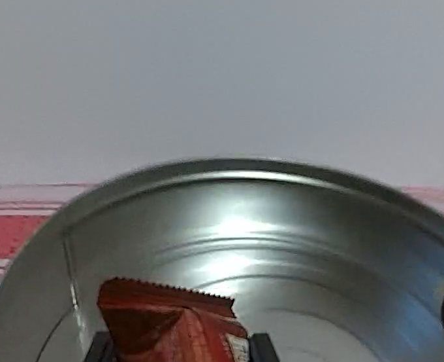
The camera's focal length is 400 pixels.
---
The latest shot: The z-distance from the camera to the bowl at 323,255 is twenty-six centimetres.
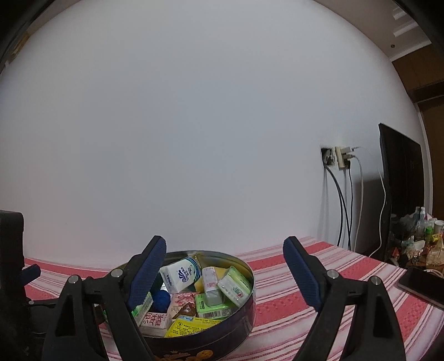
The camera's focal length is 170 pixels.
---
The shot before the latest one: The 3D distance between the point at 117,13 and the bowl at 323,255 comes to twenty-three centimetres.
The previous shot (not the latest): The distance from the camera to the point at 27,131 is thirty-one centimetres.
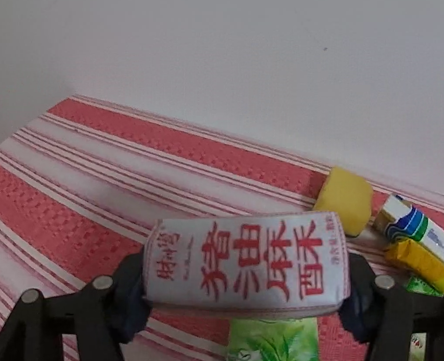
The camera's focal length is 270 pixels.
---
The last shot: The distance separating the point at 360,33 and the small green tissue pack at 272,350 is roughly thirty centimetres.
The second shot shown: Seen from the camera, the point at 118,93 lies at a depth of thirty-six centimetres.
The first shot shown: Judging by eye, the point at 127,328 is ten centimetres from the camera.
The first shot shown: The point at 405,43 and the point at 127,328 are thirty-four centimetres apart.
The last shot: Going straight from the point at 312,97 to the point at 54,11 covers forty-one centimetres.
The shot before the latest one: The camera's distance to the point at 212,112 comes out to forty-three centimetres.
